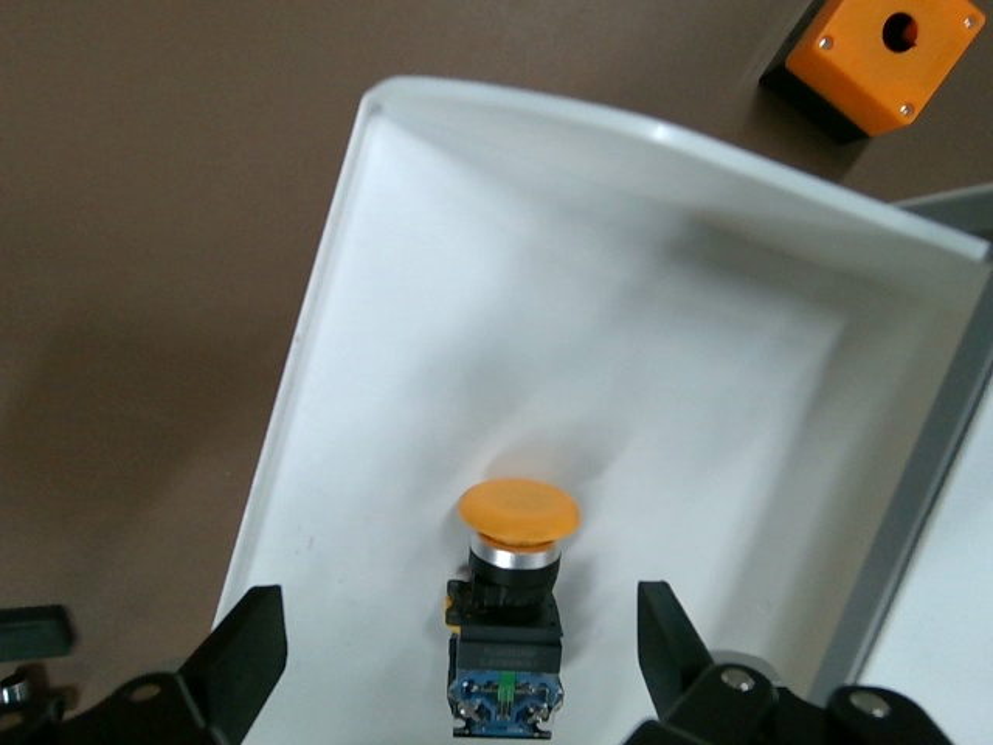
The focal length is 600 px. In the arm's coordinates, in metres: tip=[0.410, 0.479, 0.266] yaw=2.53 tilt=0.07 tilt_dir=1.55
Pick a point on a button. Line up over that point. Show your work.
Button: pixel (517, 512)
Going straight down, the gripper lands at: (462, 525)
Offset right in the image ≈ 0.017 m
Offset up in the image ≈ 0.016 m
Image right, in the arm's axes = (cos(yaw), sin(yaw)) = (cos(2.53), sin(2.53)) = (-0.819, 0.574)
Image up, in the arm's axes = (-sin(yaw), cos(yaw)) = (-0.574, -0.819)
Move = offset right * image right + offset up * image up = 0.017 * (-0.819, 0.574) + 0.016 * (-0.574, -0.819) = (-0.023, -0.003) m
Goal = tip + move = (0.410, 0.479) + (-0.023, -0.003) = (0.387, 0.476) m
Length of the move = sqrt((-0.023)^2 + (-0.003)^2) = 0.023 m
Lined up to begin with (within 0.02 m)? 0.023 >= 0.02, so no
